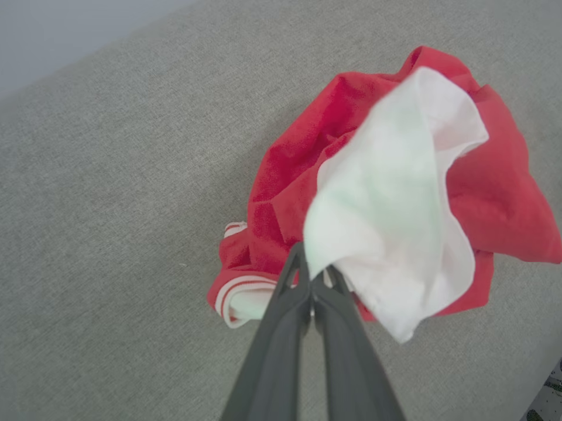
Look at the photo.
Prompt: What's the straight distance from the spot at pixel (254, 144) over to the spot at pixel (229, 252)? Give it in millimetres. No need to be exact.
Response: 88

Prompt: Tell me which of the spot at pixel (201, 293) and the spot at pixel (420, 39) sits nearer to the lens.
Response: spot at pixel (201, 293)

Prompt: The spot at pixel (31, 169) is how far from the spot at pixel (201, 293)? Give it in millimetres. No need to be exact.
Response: 156

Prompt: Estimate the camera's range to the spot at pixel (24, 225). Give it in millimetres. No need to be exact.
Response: 213

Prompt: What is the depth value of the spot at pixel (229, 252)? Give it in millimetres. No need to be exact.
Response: 197

